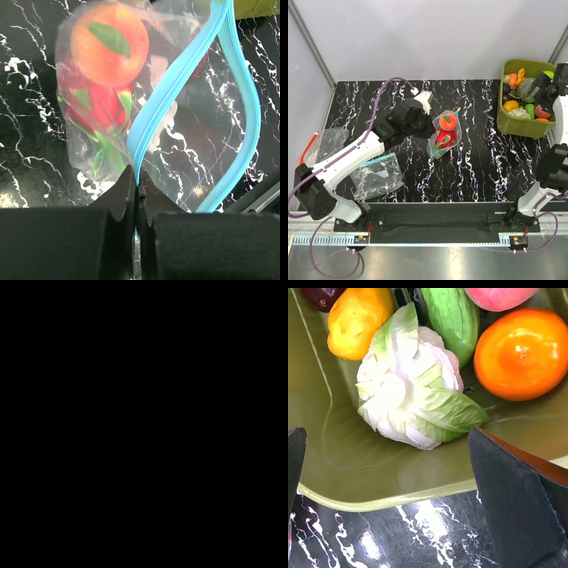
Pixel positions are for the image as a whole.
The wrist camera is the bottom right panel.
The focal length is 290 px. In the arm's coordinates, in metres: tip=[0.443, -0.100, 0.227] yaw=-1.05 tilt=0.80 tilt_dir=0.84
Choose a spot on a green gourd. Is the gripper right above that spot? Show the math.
Green gourd: at (445, 288)
Going straight down, the gripper lands at: (425, 405)
Gap right in the image: about 0.013 m
Gap up in the image: about 0.105 m
Image right, in the arm's axes = (cos(yaw), sin(yaw)) = (cos(-1.05), sin(-1.05)) = (0.498, -0.867)
Image up, in the arm's axes = (-sin(yaw), cos(yaw)) = (0.867, 0.498)
Move = gap right * image right + gap up * image up = 0.013 * (0.498, -0.867) + 0.105 * (0.867, 0.498) = (0.098, 0.041) m
New position = tip + move = (0.443, -0.100) + (0.098, 0.041) = (0.541, -0.059) m
Distance to move = sqrt(0.098^2 + 0.041^2) = 0.106 m
Lined up (within 0.02 m)? 0.106 >= 0.02, so no
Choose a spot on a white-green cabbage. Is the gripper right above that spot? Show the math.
White-green cabbage: at (408, 380)
Going straight down, the gripper lands at: (425, 405)
Gap right in the image: about -0.014 m
Gap up in the image: about 0.021 m
Image right, in the arm's axes = (cos(yaw), sin(yaw)) = (cos(-1.05), sin(-1.05)) = (0.498, -0.867)
Image up, in the arm's axes = (-sin(yaw), cos(yaw)) = (0.867, 0.498)
Move = gap right * image right + gap up * image up = -0.014 * (0.498, -0.867) + 0.021 * (0.867, 0.498) = (0.011, 0.023) m
New position = tip + move = (0.443, -0.100) + (0.011, 0.023) = (0.454, -0.077) m
Distance to move = sqrt(0.011^2 + 0.023^2) = 0.025 m
Lined up (within 0.02 m)? 0.025 >= 0.02, so no
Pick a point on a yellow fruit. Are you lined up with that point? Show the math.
Yellow fruit: at (358, 314)
Going straight down, the gripper lands at: (425, 405)
Gap right in the image: about -0.071 m
Gap up in the image: about 0.085 m
Image right, in the arm's axes = (cos(yaw), sin(yaw)) = (cos(-1.05), sin(-1.05)) = (0.498, -0.867)
Image up, in the arm's axes = (-sin(yaw), cos(yaw)) = (0.867, 0.498)
Move = gap right * image right + gap up * image up = -0.071 * (0.498, -0.867) + 0.085 * (0.867, 0.498) = (0.038, 0.104) m
New position = tip + move = (0.443, -0.100) + (0.038, 0.104) = (0.481, 0.004) m
Distance to move = sqrt(0.038^2 + 0.104^2) = 0.111 m
Lined up (within 0.02 m)? 0.111 >= 0.02, so no
